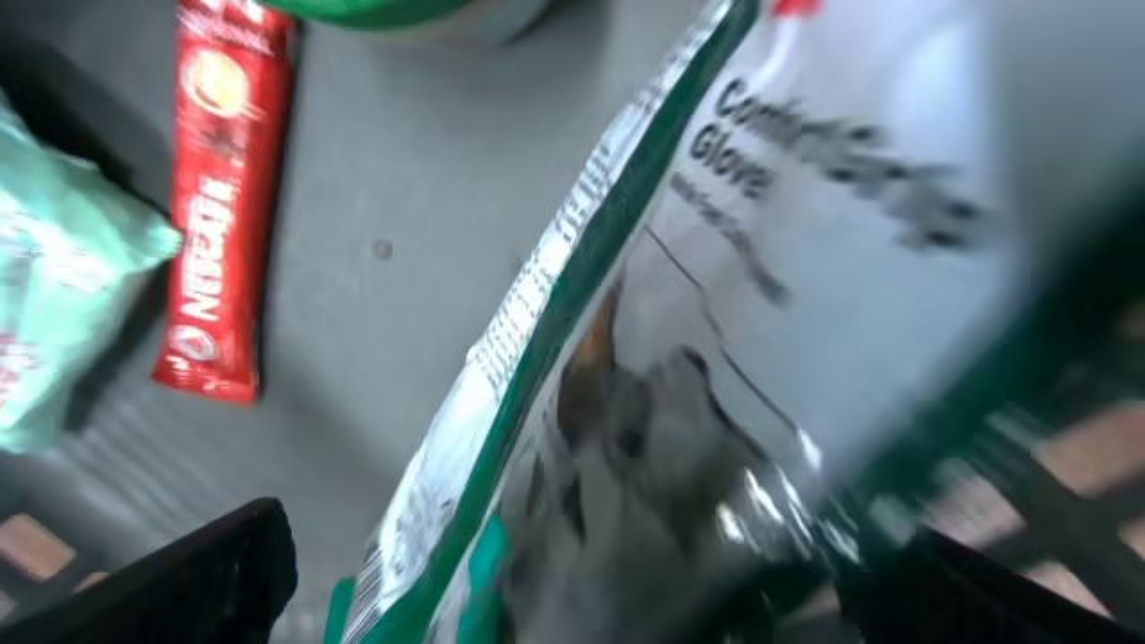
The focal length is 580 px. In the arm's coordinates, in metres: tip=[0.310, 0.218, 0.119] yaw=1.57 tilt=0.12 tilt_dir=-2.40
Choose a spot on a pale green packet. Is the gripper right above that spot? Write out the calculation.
Pale green packet: at (84, 238)
Where the gripper would land: (597, 314)
Gap right in the picture ≈ -0.145 m
Gap up in the picture ≈ 0.027 m
Picture right, in the arm's axes = (cos(yaw), sin(yaw)) = (cos(1.57), sin(1.57)) = (0.001, 1.000)
Picture up, in the arm's axes = (-sin(yaw), cos(yaw)) = (-1.000, 0.001)
Move = gap right × picture right + gap up × picture up = -0.145 × (0.001, 1.000) + 0.027 × (-1.000, 0.001) = (-0.027, -0.145) m
Goal = tip + move = (0.310, 0.218) + (-0.027, -0.145) = (0.283, 0.073) m
Length of the move = √((-0.027)² + (-0.145)²) = 0.147 m
Lined up (within 0.02 m)? 0.147 ≥ 0.02, so no
